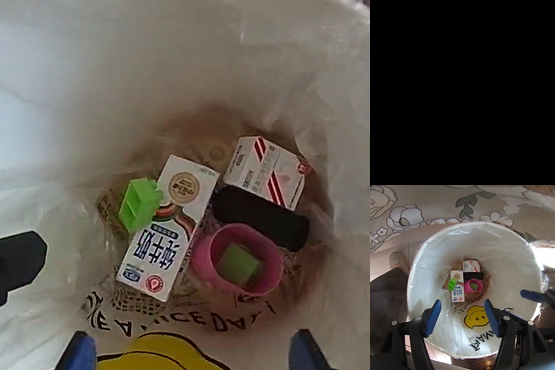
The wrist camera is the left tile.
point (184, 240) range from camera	32.9 cm
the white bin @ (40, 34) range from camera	15.8 cm
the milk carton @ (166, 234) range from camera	33.1 cm
